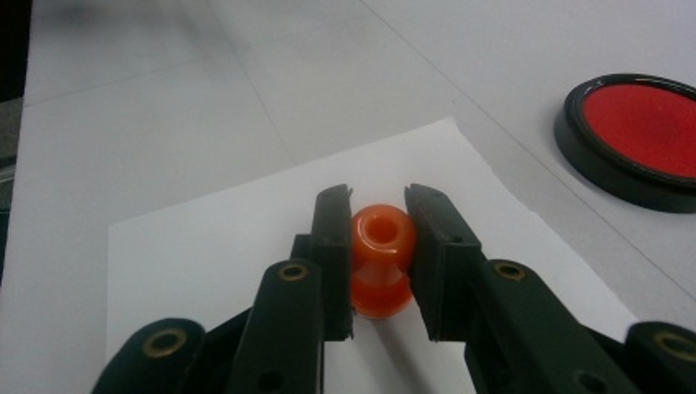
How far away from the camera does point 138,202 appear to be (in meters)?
0.14

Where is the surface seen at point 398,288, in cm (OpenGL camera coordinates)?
(1.3, -2.4, -9.3)

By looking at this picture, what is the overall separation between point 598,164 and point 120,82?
8.90 inches

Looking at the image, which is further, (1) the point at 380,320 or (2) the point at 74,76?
(2) the point at 74,76

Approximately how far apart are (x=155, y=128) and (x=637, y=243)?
20.2 cm

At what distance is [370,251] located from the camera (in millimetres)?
86

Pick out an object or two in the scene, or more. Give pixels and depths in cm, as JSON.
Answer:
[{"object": "small orange stamp", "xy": [380, 247], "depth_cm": 8.6}]

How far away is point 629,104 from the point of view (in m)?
0.15

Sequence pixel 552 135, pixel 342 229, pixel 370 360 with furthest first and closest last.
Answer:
1. pixel 552 135
2. pixel 370 360
3. pixel 342 229

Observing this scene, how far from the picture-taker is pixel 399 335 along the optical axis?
0.10 metres

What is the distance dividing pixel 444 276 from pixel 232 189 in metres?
0.10

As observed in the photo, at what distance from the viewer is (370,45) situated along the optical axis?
204 millimetres

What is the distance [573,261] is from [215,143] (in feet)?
0.49

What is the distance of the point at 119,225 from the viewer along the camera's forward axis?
0.437ft

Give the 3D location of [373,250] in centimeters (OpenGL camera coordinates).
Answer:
(0.6, -1.3, -8.6)

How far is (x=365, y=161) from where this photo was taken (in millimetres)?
150

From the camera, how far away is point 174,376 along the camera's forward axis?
0.05 m

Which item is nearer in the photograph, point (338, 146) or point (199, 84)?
point (338, 146)
